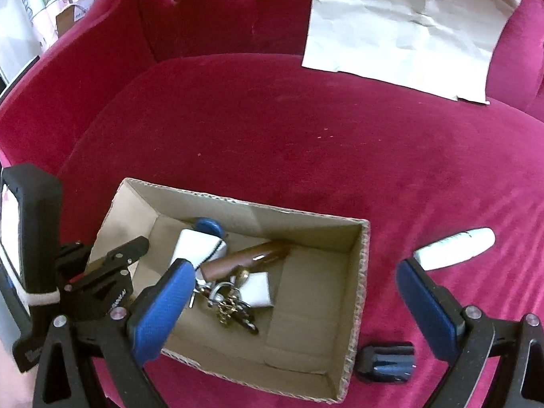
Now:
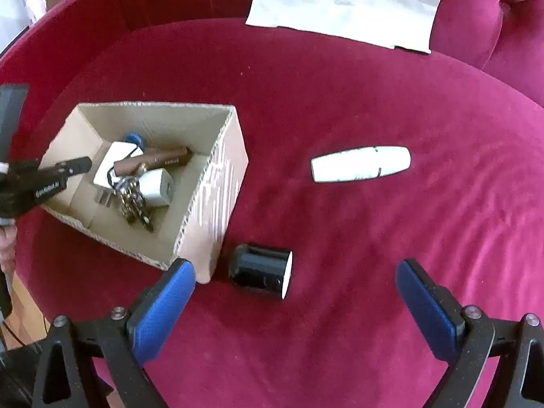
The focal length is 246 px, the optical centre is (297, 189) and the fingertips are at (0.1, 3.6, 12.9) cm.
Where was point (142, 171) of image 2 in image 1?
[244, 278]
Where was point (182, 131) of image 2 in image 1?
[287, 229]
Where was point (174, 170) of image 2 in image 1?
[272, 266]
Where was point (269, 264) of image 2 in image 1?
[400, 363]
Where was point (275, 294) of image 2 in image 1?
[400, 382]
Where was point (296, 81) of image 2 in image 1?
[381, 150]
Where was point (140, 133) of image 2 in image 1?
[219, 221]
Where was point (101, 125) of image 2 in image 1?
[158, 202]
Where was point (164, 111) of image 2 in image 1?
[269, 213]
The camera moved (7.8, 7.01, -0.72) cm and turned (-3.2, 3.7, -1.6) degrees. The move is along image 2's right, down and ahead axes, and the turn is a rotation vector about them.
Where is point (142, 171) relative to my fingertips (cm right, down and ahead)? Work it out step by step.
In image 1: (244, 278)
Lens distortion: too large to triangulate
Depth ≈ 17.6 cm
Right of the camera ≈ -13.0 cm
Down from the camera ≈ -1.5 cm
From the fingertips = (right, down, depth) - fingertips = (-13.0, -1.5, 17.6) - (0.1, 3.6, 12.9) = (-13.1, -5.1, 4.7) cm
If I closed now, would that point be between the fingertips? no
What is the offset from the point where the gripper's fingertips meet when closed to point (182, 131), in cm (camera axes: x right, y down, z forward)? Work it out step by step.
In image 1: (287, 229)
Lens distortion: too large to triangulate
Depth ≈ 19.3 cm
Right of the camera ≈ -10.0 cm
Down from the camera ≈ -5.1 cm
From the fingertips = (right, down, depth) - fingertips = (-10.0, -5.1, 19.3) - (0.1, 3.6, 12.9) = (-10.1, -8.7, 6.4) cm
If I closed now, would that point be between the fingertips? no
